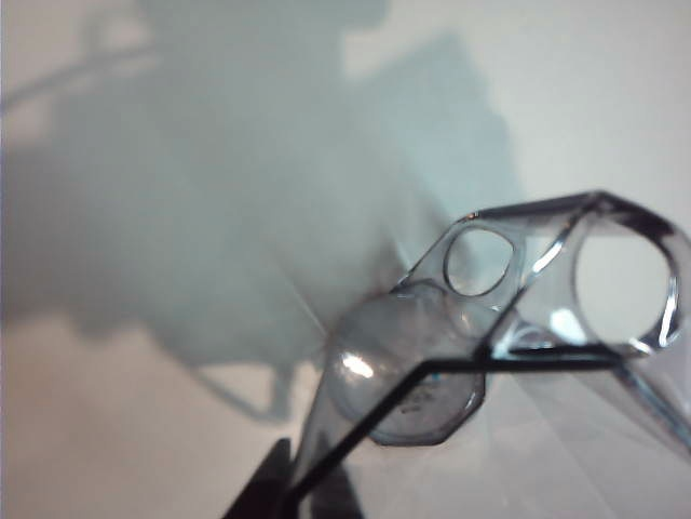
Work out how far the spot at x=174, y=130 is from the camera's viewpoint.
173 millimeters

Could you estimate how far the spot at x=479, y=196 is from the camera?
182 millimeters

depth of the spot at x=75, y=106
170 millimeters

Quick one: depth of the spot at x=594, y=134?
182 millimeters

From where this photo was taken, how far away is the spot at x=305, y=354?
185 millimeters

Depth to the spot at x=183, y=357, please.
182 millimeters

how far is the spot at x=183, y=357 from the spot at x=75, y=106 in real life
96 millimeters

